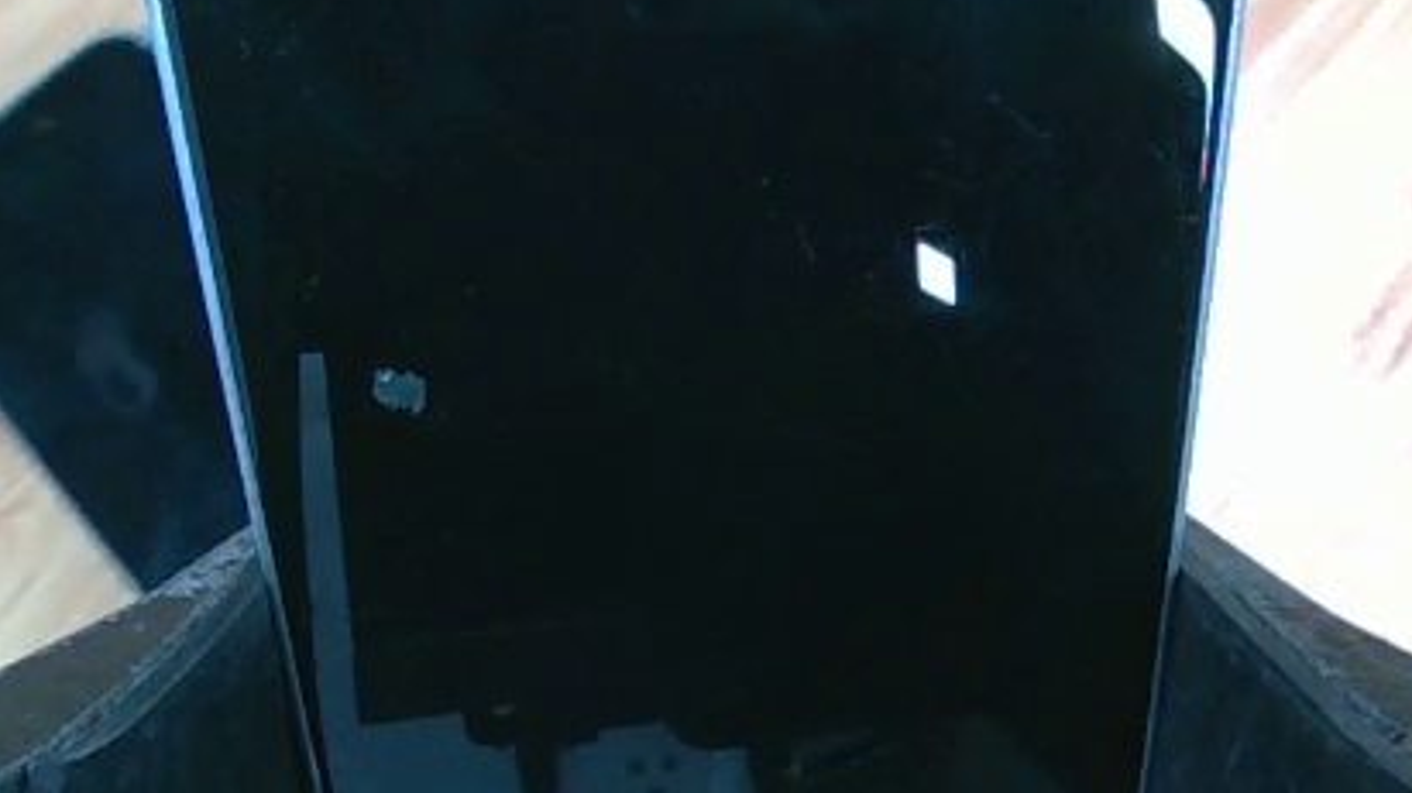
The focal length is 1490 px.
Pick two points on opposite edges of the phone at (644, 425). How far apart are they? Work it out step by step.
True span: about 6.8 cm
Edge pixels: (235, 425), (1190, 425)
Span in the image = 1190 - 235 = 955 px
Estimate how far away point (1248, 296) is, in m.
0.308
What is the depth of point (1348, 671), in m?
0.098
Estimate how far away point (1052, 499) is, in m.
0.110
